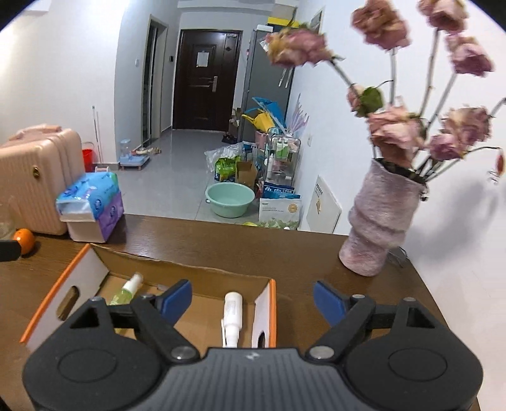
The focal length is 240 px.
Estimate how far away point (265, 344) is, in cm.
26.9
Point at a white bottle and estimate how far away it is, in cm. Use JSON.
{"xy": [232, 315], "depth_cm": 32.8}
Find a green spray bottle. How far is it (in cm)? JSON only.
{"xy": [126, 292], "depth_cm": 31.5}
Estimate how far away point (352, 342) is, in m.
0.063
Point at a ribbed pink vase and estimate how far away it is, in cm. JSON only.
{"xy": [379, 221], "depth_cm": 38.5}
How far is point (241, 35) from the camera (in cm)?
319.5
